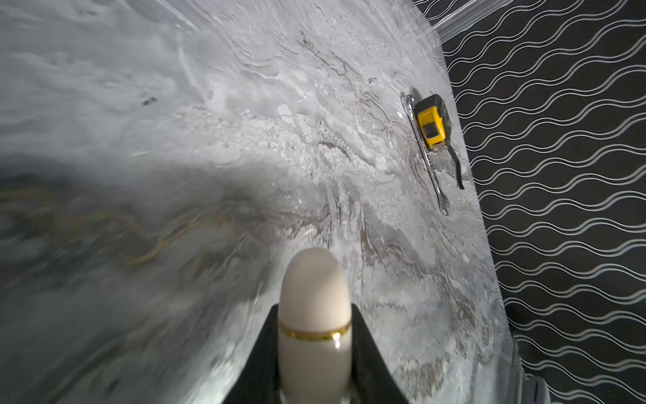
Going straight from the cream oval plastic charging case located at (315, 315) to the yellow tape measure located at (431, 123) covers 33 cm.
The straight-line distance between pixel (59, 368) and pixel (128, 204) is 5 cm.
Pixel (351, 274) and pixel (74, 112) are 17 cm apart.
Subtracting the depth of the cream oval plastic charging case located at (315, 315) from that of pixel (160, 245) gives 3 cm.
Comparing the yellow tape measure located at (431, 123) and pixel (136, 128), the smaller distance from the camera belongs to pixel (136, 128).
The camera's distance to pixel (351, 274) is greater than its distance to pixel (229, 374) by 7 cm.
From the viewpoint of this photo, pixel (74, 112) is 8 cm away.
The distance from pixel (160, 245) to pixel (229, 374) is 6 cm.
